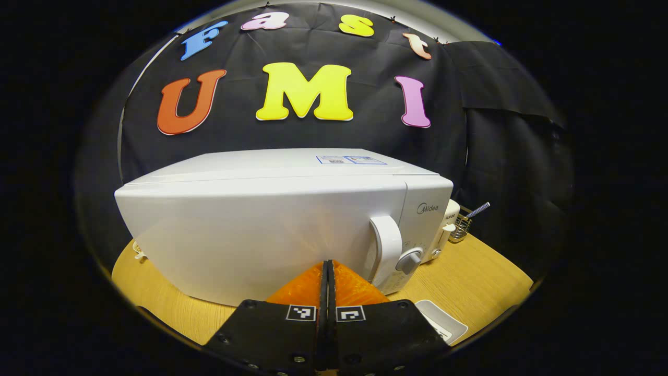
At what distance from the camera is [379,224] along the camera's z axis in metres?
0.126

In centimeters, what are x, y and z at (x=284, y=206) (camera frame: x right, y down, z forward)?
(-3.3, 1.2, 11.1)

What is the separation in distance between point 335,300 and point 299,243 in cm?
5.9

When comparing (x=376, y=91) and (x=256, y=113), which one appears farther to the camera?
(x=376, y=91)

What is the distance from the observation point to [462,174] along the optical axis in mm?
730

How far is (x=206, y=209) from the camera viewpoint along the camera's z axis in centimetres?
9.6

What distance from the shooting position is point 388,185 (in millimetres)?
127

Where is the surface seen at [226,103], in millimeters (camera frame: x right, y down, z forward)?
(-356, -329, 400)

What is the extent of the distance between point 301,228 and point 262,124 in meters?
0.490

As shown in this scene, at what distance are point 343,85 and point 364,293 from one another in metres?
0.664

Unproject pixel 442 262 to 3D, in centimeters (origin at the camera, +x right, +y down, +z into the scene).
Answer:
(26.1, 19.4, 30.0)

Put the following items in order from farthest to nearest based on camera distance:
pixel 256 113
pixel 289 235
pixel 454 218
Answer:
pixel 256 113 > pixel 454 218 > pixel 289 235

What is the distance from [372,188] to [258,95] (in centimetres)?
55.1

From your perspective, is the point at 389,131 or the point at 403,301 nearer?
the point at 403,301

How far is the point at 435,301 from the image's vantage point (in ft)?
0.645

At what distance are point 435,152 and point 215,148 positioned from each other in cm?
89.2

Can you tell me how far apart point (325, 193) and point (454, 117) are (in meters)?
0.931

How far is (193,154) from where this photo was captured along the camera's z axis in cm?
39.9

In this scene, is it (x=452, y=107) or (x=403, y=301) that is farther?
(x=452, y=107)

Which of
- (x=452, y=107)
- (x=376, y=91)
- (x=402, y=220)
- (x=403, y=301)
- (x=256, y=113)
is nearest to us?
(x=403, y=301)

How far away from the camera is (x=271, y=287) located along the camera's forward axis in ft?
0.445

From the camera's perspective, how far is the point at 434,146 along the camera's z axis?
64.8 centimetres

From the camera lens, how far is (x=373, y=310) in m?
0.060
